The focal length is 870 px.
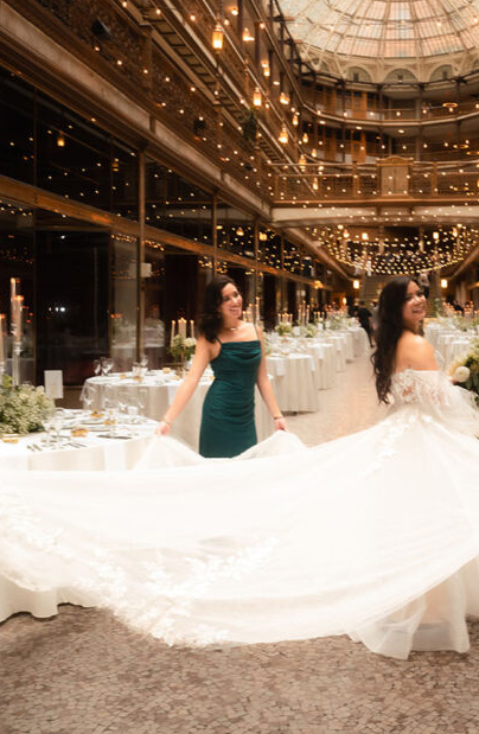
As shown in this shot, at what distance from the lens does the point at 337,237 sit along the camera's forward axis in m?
42.5

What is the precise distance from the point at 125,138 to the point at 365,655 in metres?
11.3

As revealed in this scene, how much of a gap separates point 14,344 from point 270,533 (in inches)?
98.6

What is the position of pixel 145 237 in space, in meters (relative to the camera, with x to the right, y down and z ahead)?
(-1.65, -2.27, 15.09)

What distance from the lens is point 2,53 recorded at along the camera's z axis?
9026 mm

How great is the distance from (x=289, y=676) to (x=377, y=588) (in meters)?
0.67

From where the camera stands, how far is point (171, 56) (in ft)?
67.0

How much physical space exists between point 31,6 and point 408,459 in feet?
24.7

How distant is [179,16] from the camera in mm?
18221

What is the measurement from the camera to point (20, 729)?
3.46 meters

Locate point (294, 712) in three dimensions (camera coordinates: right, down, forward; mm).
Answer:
(222, 1351, 3589)

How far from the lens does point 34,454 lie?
4.80m

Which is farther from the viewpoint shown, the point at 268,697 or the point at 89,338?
the point at 89,338

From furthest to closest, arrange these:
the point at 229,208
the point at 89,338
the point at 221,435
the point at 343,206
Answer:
1. the point at 343,206
2. the point at 229,208
3. the point at 89,338
4. the point at 221,435

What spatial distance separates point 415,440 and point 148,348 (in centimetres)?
1177

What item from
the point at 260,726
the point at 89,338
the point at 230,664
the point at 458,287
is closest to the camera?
the point at 260,726

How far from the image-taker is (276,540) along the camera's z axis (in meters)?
3.81

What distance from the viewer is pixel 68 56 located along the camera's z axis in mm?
10722

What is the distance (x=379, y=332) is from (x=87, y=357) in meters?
9.50

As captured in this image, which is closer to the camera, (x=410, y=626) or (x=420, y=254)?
(x=410, y=626)

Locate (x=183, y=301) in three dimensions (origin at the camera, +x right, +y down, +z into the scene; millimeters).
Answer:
(-1217, -1427, 18826)

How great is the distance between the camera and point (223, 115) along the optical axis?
2333cm

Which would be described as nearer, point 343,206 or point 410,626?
point 410,626
